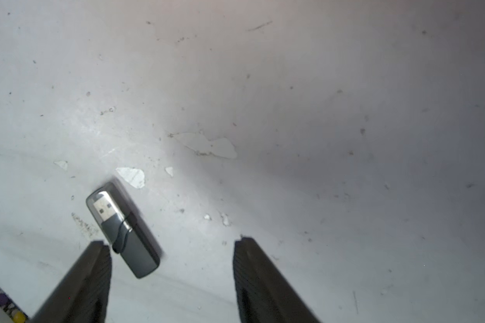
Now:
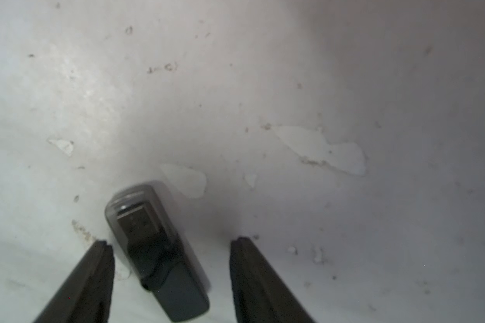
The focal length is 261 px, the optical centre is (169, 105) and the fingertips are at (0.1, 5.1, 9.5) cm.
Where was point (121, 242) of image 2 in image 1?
[97, 220]
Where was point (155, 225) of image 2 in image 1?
[114, 206]
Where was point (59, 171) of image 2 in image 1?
[61, 181]
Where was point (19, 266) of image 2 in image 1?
[44, 250]
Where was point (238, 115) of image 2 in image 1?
[153, 131]
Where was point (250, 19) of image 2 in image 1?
[148, 77]
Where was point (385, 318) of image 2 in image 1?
[293, 266]
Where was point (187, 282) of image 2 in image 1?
[141, 247]
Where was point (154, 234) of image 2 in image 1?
[115, 213]
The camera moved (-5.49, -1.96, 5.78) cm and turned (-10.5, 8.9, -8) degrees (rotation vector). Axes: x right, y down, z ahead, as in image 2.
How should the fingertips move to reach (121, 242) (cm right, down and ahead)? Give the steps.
In image 1: (97, 220)
Lens distortion: small
With the camera's turn undone = (97, 220) rotated by (10.5, -8.9, 8) degrees = (44, 158)
Parallax in y = 158 − 242 = -84 px
Pixels from centre = 158 − 105 = 53 px
Depth = (focal length × move down − pixels from centre × move ahead) / parallax = (261 × (-1.96) − 53 × 5.78) / (-84) = (-511.56 − 306.34) / (-84) = -817.9 / (-84) = 9.7 cm
Right of the camera ≈ -1.8 cm
Down from the camera ≈ 4.8 cm
From the fingertips = (right, down, depth) − fingertips = (-1.8, 4.8, 9.7) − (0.1, 5.1, 9.5) = (-1.9, -0.3, 0.2) cm
Would the fingertips close on that exact spot? yes
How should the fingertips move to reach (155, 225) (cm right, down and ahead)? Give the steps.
In image 1: (114, 206)
Lens distortion: small
With the camera's turn undone = (114, 206) rotated by (10.5, -8.9, 8) degrees = (63, 146)
Parallax in x = 63 − 155 = -92 px
Pixels from centre = 63 − 169 = -106 px
Depth = (focal length × move right − pixels from centre × move ahead) / parallax = (261 × (-5.49) − (-106) × 5.78) / (-92) = (-1432.89 − (-612.68)) / (-92) = -820.21 / (-92) = 8.9 cm
Right of the camera ≈ -0.5 cm
Down from the camera ≈ 3.8 cm
From the fingertips = (right, down, depth) − fingertips = (-0.5, 3.8, 8.9) − (0.1, 5.1, 9.5) = (-0.6, -1.3, -0.6) cm
Would the fingertips close on that exact spot? maybe
